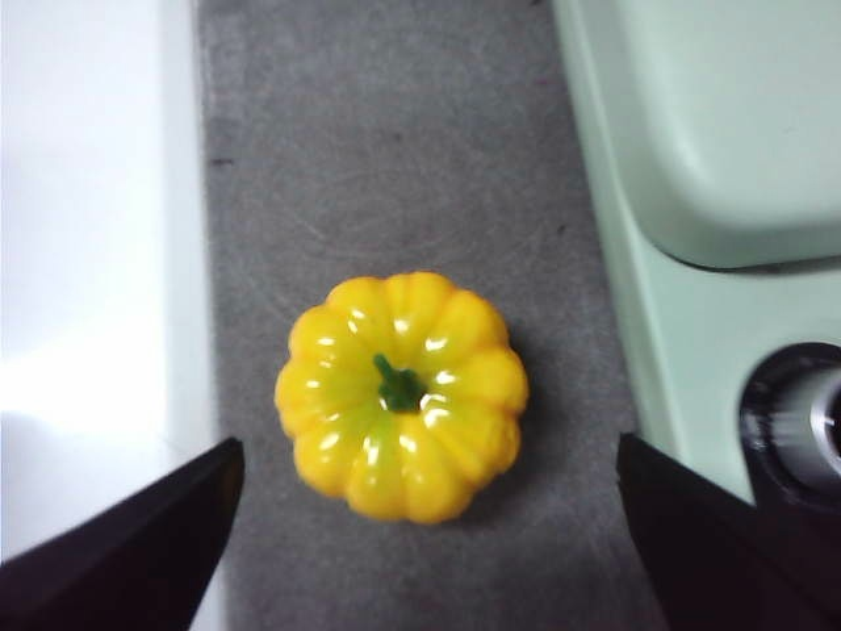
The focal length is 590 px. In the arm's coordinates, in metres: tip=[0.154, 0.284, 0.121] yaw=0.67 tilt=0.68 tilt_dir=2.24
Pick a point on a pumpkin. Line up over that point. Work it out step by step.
Pumpkin: pixel (401, 396)
Going straight down, the gripper lands at: (432, 469)
Gap right in the image ~ -0.009 m
Gap up in the image ~ 0.019 m
Image right, in the arm's axes = (cos(yaw), sin(yaw)) = (cos(0.67), sin(0.67)) = (0.784, 0.621)
Image up, in the arm's axes = (-sin(yaw), cos(yaw)) = (-0.621, 0.784)
Move = gap right * image right + gap up * image up = -0.009 * (0.784, 0.621) + 0.019 * (-0.621, 0.784) = (-0.019, 0.009) m
New position = tip + move = (0.154, 0.284) + (-0.019, 0.009) = (0.135, 0.293) m
Length of the move = sqrt((-0.019)**2 + 0.009**2) = 0.021 m
Already lined up (within 0.02 m)? 0.021 >= 0.02, so no
